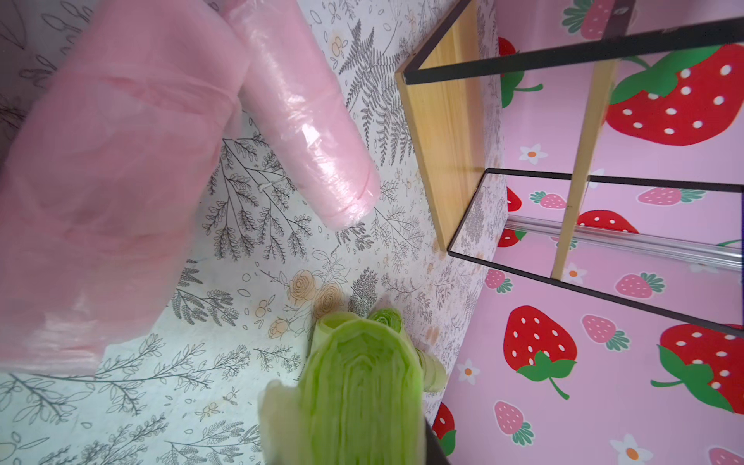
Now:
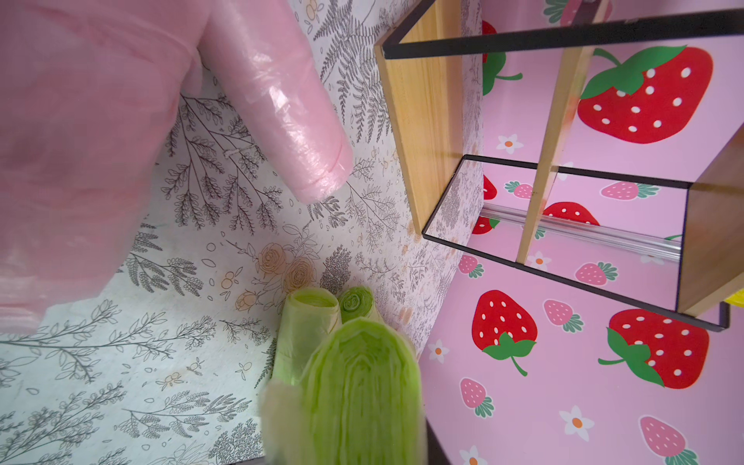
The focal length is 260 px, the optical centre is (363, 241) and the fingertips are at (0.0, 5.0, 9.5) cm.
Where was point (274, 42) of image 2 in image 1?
[307, 83]
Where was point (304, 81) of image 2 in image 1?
[334, 116]
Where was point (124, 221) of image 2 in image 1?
[174, 261]
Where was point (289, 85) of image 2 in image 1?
[321, 121]
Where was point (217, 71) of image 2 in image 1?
[255, 113]
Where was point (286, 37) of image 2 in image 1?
[318, 78]
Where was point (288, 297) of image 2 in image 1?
[318, 322]
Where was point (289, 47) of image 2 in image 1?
[320, 87]
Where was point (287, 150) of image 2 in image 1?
[318, 181]
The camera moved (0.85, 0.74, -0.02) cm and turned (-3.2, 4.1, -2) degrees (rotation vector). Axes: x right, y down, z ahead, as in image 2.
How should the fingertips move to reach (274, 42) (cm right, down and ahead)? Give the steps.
In image 1: (307, 83)
Lens distortion: small
With the camera's turn undone = (307, 83) rotated by (3.2, -4.1, 2) degrees = (291, 57)
Parallax in x = 291 - 274 = 17 px
Pixels from centre = 291 - 363 = -72 px
Depth = (focal length · move right - pixels from centre · move ahead) / parallax = (260 · 0.85 - (-72) · (-0.02)) / 17 = (221 - 1.44) / 17 = 219.56 / 17 = 12.9 cm
Right of the camera ≈ -4.4 cm
Down from the camera ≈ -9.2 cm
Offset = (right, down, depth) - fingertips = (-4.4, -9.2, 12.9) - (0.0, 5.0, 9.5) = (-4.4, -14.2, 3.4) cm
Would closing now pinch that exact spot? no
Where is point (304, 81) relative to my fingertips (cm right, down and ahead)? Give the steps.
In image 1: (334, 116)
Lens distortion: small
With the camera's turn undone = (334, 116) rotated by (3.2, -4.1, 2) degrees = (319, 95)
Parallax in x = 319 - 304 = 15 px
Pixels from centre = 319 - 363 = -44 px
Depth = (focal length · move right - pixels from centre · move ahead) / parallax = (260 · 0.85 - (-44) · (-0.02)) / 15 = (221 - 0.88) / 15 = 220.12 / 15 = 14.7 cm
Right of the camera ≈ -3.3 cm
Down from the camera ≈ -8.5 cm
Offset = (right, down, depth) - fingertips = (-3.3, -8.5, 14.7) - (0.0, 5.0, 9.5) = (-3.3, -13.5, 5.2) cm
Would closing now pinch that exact spot? no
